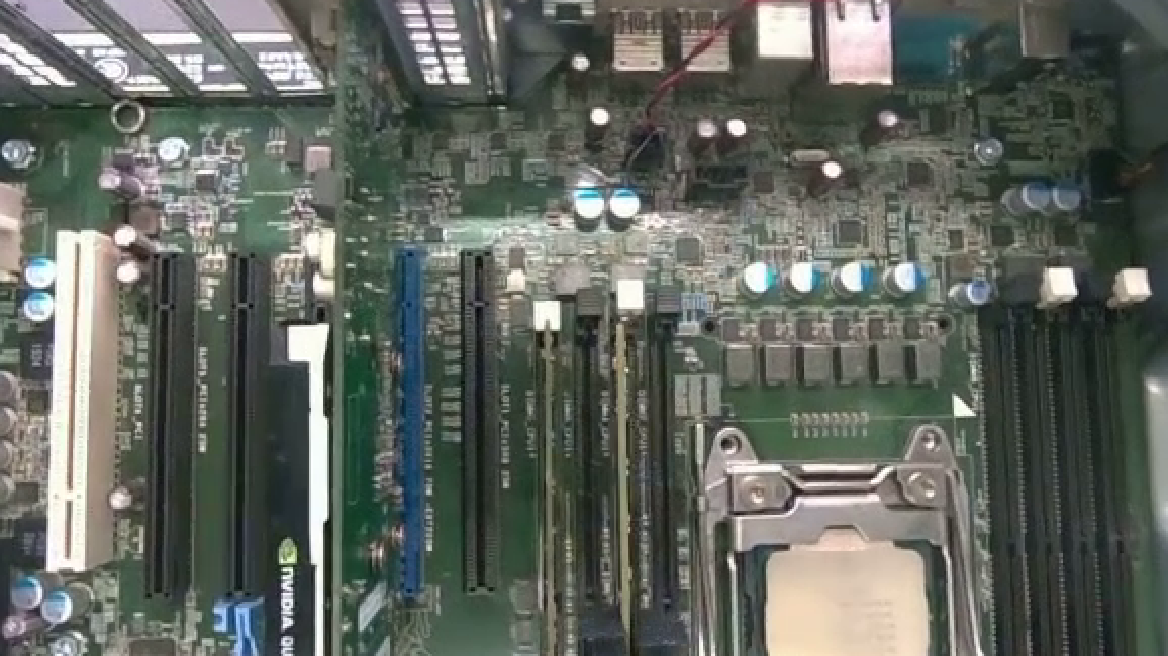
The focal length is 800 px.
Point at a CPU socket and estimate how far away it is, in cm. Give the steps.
Position in the image: (851, 596)
Edge pixels: (696, 585), (970, 585)
Size in pixels = 970 − 696 = 274 px
Actual size ≈ 7.5 cm
Depth = focal length × actual size / size in pixels = 800 × 7.5 / 274 = 21.9 cm
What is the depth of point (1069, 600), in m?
0.22
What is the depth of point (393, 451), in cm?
18.8
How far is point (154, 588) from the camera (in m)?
0.20
